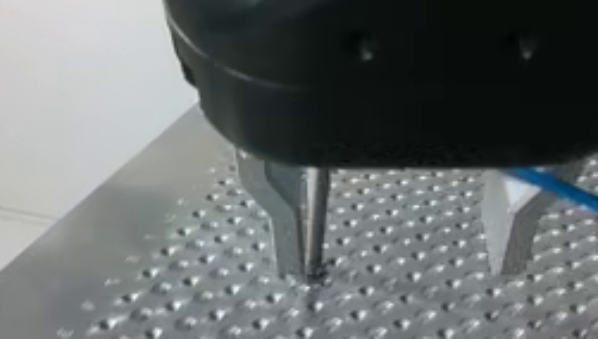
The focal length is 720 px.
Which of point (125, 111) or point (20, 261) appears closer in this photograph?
point (20, 261)

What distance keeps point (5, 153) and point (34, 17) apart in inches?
12.62

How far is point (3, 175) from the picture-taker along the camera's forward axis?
160.3cm

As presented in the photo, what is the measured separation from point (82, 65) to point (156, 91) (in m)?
0.152

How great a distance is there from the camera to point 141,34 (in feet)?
4.480

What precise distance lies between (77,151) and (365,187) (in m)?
1.192

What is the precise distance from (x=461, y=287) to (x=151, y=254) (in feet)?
0.499

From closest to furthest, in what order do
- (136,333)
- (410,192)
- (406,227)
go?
(136,333) → (406,227) → (410,192)

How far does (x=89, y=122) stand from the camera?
148.3cm

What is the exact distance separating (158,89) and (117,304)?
3.670ft

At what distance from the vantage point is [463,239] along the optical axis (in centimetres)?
38.6

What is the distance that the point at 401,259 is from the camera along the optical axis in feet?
1.204

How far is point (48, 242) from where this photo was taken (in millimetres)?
360

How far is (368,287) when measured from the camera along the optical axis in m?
0.342

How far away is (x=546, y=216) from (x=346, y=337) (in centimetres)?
17.3

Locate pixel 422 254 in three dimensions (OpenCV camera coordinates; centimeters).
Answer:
(6.5, 4.4, 37.2)

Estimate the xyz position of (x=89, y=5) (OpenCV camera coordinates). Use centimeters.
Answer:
(-37.8, -29.4, 137.2)

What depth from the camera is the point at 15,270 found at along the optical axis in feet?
1.109

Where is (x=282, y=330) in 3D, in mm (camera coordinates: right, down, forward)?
(-7, 70, 310)

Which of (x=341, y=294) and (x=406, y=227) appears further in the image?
(x=406, y=227)

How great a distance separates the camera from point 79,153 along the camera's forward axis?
1.522 m

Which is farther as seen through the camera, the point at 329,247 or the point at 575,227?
the point at 575,227

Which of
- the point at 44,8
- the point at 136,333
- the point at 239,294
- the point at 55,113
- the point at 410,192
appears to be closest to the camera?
the point at 136,333
